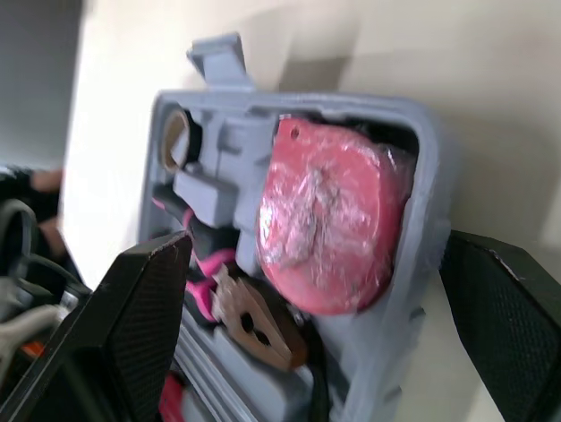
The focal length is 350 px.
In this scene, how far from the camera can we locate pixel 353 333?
0.321 ft

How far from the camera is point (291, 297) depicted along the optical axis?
106mm

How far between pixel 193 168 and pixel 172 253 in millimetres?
96

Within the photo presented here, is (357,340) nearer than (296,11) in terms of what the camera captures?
Yes

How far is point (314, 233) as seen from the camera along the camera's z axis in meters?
0.098

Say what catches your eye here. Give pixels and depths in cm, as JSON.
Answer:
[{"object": "pink tape measure", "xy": [327, 222], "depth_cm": 9.4}]

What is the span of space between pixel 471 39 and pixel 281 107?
0.186 ft

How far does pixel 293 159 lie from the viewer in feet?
0.350

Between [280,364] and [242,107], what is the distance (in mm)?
93

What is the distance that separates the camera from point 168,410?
7.28 inches

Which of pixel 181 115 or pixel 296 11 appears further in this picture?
pixel 181 115

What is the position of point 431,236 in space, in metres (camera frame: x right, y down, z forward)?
(0.034, 0.006, 0.079)

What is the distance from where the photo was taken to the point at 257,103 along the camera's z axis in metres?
0.123

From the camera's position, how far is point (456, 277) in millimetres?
84

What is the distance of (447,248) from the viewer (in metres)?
0.090

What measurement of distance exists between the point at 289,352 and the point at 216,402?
0.206ft

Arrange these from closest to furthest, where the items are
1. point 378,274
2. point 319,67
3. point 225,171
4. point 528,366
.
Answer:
point 528,366
point 378,274
point 319,67
point 225,171

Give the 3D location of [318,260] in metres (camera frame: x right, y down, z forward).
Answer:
(0.011, 0.014, 0.097)
